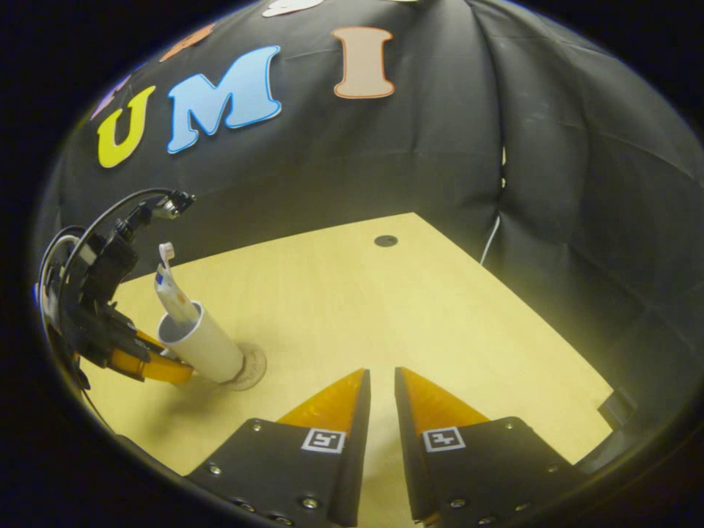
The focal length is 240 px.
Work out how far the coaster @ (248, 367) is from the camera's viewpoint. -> 25.5 cm.
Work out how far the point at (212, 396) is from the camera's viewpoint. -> 22.0 cm.
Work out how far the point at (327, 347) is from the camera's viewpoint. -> 28.0 cm.
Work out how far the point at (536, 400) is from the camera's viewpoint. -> 16.3 cm.
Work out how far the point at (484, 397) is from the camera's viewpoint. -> 18.7 cm.
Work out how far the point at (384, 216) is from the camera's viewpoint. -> 65.4 cm.
